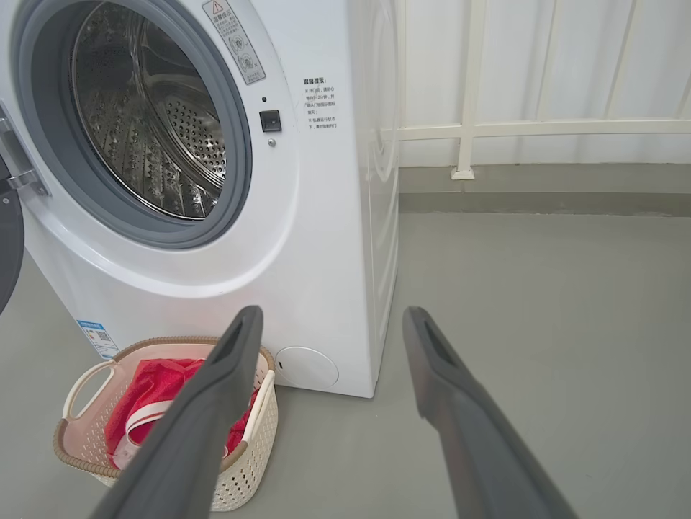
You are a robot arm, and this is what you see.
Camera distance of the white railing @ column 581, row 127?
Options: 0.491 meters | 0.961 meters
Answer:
0.961 meters
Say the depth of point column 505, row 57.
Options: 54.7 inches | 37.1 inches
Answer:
37.1 inches
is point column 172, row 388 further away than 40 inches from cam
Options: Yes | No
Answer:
No
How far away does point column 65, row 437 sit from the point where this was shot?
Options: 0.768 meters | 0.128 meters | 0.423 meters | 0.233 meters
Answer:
0.423 meters
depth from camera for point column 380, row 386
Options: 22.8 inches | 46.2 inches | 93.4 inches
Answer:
22.8 inches
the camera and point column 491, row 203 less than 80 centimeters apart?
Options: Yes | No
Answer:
No
